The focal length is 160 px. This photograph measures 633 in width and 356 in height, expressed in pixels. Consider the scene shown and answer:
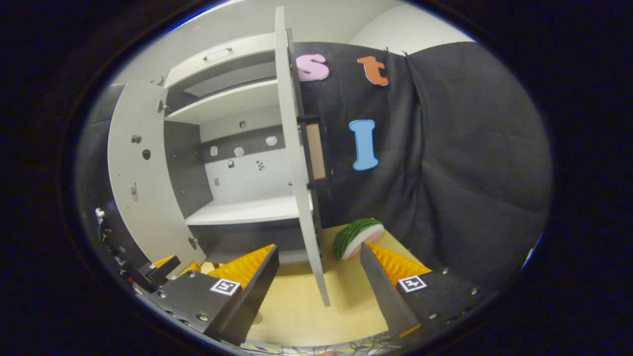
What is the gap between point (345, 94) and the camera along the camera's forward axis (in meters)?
0.64

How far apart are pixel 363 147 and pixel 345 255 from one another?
551 millimetres

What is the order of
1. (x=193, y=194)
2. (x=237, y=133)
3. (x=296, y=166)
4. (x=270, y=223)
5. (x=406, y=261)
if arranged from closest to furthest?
(x=406, y=261)
(x=296, y=166)
(x=193, y=194)
(x=237, y=133)
(x=270, y=223)

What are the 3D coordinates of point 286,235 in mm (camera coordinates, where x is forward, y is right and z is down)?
(633, -131, 260)

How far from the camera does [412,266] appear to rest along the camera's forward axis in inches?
3.34

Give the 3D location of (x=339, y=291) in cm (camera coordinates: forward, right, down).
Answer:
(40.9, 7.4, 42.2)

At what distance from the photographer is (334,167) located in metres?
0.72

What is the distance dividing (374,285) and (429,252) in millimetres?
1041

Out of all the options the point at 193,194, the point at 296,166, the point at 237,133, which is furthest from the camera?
the point at 237,133

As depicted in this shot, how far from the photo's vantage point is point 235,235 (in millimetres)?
626

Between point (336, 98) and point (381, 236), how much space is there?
750 mm

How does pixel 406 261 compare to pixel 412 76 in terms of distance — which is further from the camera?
pixel 412 76

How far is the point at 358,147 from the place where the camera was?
0.70 m

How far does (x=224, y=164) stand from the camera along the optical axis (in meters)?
0.60

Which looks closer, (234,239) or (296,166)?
(296,166)

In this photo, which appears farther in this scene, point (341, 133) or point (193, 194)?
point (341, 133)

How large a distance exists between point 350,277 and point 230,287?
0.55 metres

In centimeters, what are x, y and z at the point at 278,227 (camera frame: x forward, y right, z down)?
(69.1, -18.1, 24.0)

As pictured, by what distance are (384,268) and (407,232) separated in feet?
3.23

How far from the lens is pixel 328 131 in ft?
2.22

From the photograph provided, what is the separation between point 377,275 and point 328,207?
2.248 ft

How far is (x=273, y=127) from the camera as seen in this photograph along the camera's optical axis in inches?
23.75

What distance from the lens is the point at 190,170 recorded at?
481mm
